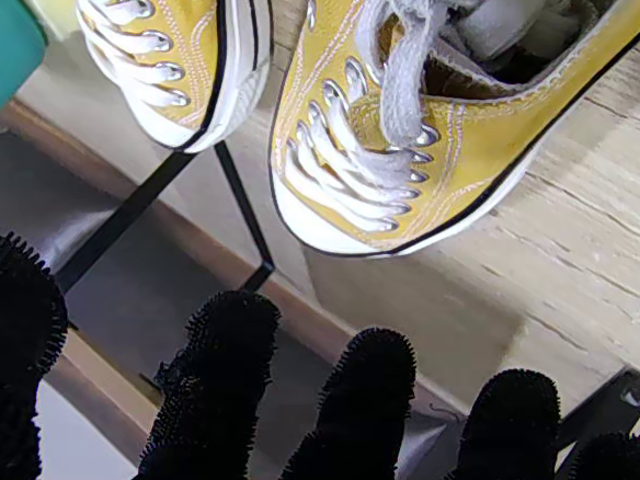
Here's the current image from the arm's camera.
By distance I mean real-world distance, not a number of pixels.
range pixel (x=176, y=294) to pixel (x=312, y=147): 41.7 cm
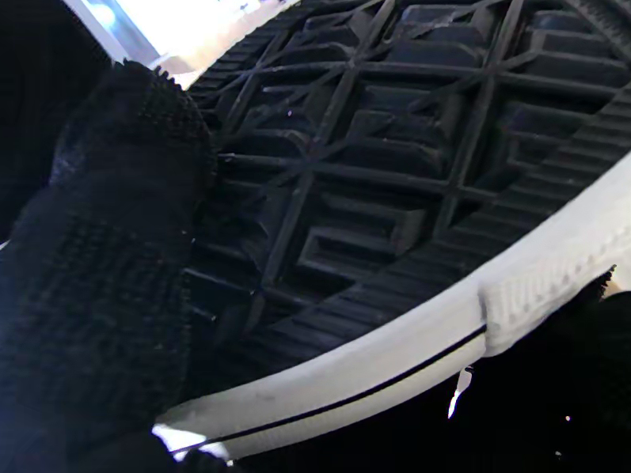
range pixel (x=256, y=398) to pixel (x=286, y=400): 0.5 cm
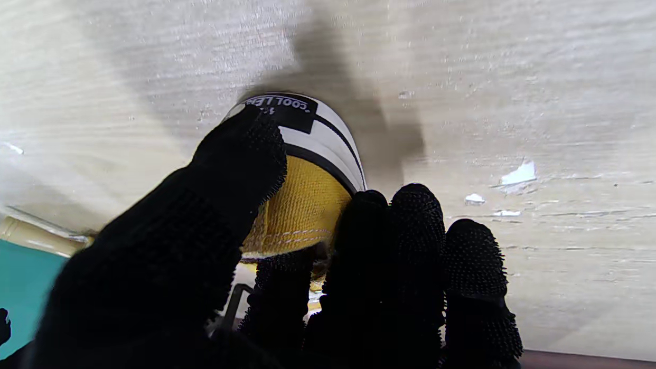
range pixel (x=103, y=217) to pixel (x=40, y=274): 16.1 cm
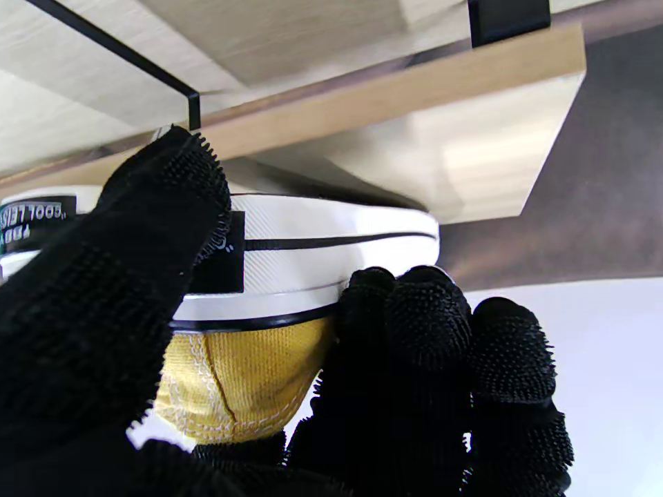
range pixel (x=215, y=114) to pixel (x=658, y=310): 42.4 cm
